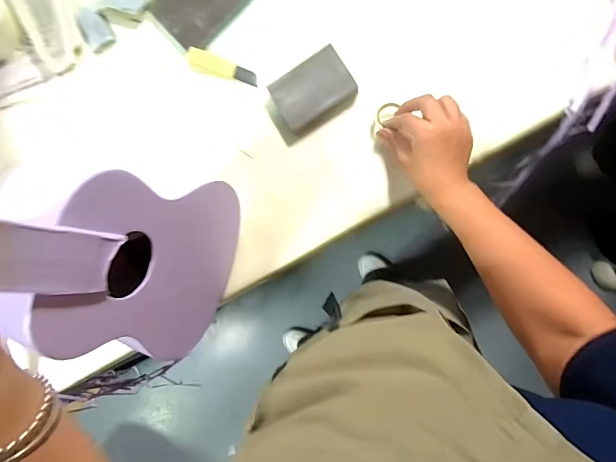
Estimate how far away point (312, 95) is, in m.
0.48
